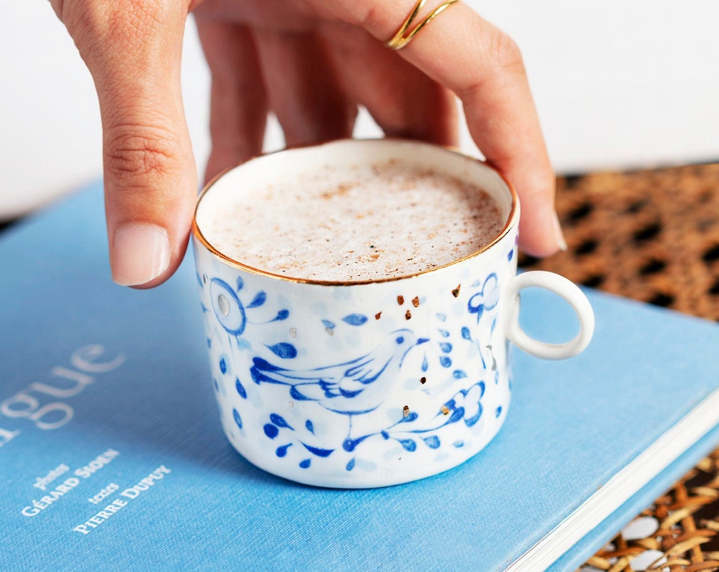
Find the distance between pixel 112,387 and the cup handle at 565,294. Just about 139 millimetres.
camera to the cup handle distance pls 324 millimetres.
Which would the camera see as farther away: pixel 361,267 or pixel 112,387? Pixel 112,387 is further away.
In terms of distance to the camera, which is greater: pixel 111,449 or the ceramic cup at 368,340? I'd go with pixel 111,449.
